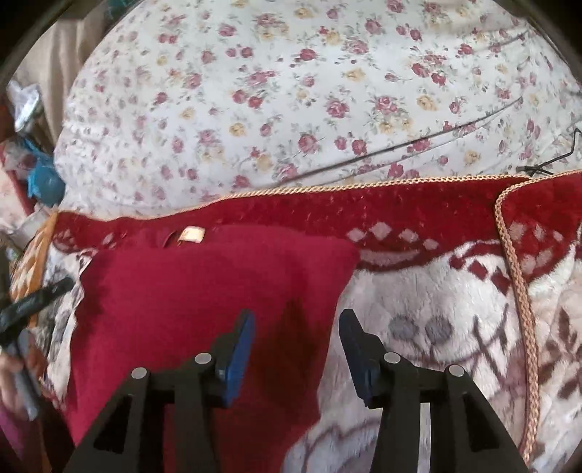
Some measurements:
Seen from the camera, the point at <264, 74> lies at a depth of 0.236 m.
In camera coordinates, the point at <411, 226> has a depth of 0.222 m.
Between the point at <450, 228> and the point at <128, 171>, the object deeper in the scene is the point at <128, 171>.
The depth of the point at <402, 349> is 0.145 m.
